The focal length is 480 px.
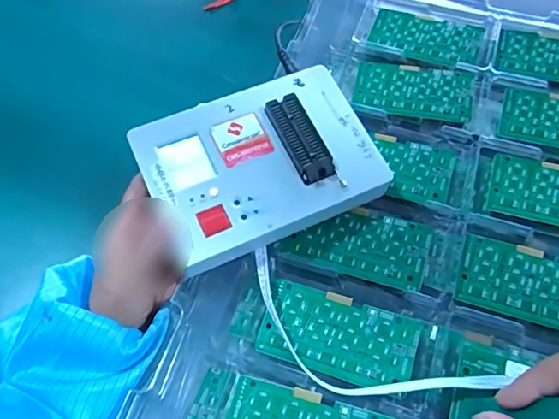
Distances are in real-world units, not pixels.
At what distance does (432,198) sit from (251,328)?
0.514 feet

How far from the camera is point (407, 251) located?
12.70 inches

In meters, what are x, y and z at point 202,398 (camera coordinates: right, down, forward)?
(-0.046, 0.114, 0.292)

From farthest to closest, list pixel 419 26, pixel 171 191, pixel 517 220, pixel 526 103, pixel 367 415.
1. pixel 419 26
2. pixel 526 103
3. pixel 517 220
4. pixel 171 191
5. pixel 367 415

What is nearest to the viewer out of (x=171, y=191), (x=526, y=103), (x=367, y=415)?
(x=367, y=415)

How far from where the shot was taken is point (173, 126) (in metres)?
0.325

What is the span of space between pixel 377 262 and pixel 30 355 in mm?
222

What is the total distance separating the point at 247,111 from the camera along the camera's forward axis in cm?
33.5

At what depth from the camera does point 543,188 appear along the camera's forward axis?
34.9 cm

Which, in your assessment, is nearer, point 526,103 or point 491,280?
point 491,280

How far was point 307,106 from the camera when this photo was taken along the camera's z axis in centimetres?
33.2

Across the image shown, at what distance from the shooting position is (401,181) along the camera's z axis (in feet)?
1.159

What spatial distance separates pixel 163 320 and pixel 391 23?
32.2cm

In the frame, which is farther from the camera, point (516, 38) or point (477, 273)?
point (516, 38)

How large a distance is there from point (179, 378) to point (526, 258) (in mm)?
238

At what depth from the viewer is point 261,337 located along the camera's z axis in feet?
0.997

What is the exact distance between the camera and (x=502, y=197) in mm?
350

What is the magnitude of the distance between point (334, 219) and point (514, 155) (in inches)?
5.88

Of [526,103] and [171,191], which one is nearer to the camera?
[171,191]

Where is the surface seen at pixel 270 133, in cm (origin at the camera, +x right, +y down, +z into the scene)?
(-0.6, -5.1, 32.7)

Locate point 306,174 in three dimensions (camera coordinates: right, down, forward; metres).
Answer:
(0.017, -0.023, 0.310)

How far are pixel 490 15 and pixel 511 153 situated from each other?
0.149 meters

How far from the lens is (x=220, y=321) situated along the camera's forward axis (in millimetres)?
314
